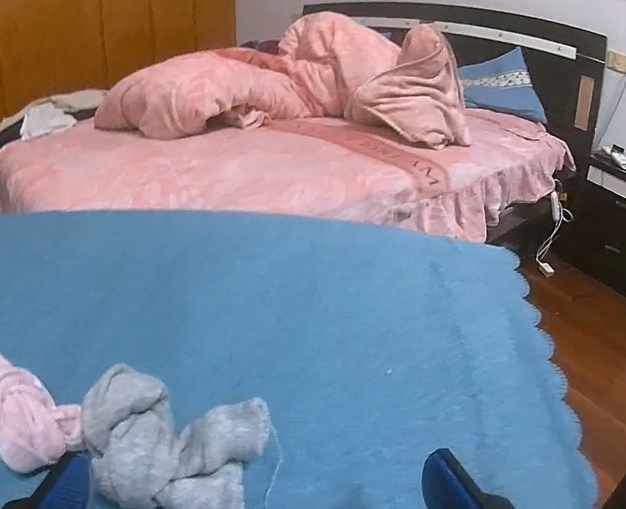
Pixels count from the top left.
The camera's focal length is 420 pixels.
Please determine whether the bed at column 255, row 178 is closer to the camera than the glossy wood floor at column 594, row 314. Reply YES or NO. YES
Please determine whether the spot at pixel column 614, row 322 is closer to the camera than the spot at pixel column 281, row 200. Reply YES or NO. NO
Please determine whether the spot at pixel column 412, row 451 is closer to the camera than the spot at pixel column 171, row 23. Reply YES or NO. YES
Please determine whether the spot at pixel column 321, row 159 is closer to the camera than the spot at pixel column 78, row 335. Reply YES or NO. NO
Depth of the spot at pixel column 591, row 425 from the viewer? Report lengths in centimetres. About 81.5cm
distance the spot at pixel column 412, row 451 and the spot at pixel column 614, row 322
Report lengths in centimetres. About 150.0cm
